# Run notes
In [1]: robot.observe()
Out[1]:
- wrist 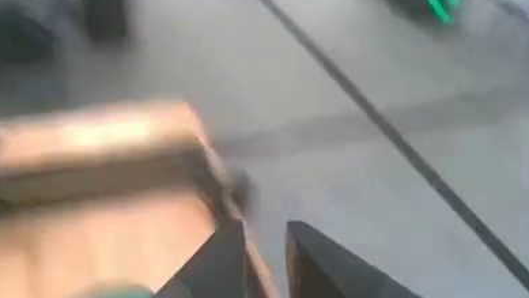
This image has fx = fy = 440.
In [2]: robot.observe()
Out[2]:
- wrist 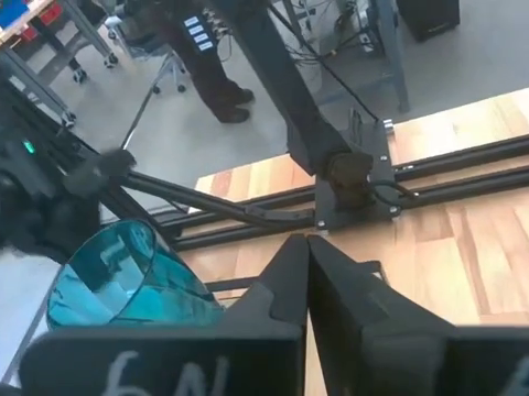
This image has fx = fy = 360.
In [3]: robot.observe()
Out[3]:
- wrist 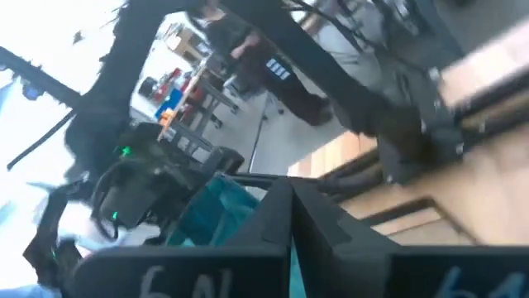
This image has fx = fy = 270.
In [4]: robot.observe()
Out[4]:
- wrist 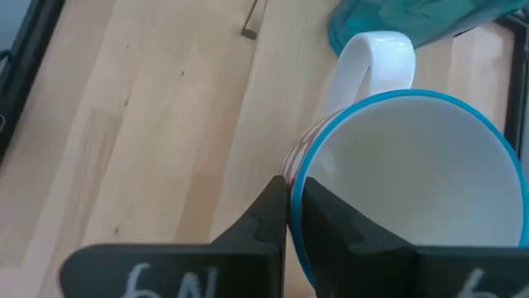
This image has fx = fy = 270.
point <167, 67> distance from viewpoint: 0.34m
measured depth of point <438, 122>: 0.11m
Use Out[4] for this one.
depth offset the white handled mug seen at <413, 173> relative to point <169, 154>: -0.21m
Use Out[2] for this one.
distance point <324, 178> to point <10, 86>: 0.36m
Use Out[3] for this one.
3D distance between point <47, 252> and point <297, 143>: 2.26m
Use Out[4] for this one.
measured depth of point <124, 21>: 0.33m
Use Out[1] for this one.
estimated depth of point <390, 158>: 2.10m
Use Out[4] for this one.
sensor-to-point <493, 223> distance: 0.10m
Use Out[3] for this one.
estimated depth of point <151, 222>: 0.30m
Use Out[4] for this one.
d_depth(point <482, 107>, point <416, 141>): 0.38m
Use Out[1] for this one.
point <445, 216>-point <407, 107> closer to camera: Point <445, 216>
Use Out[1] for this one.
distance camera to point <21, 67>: 0.61m
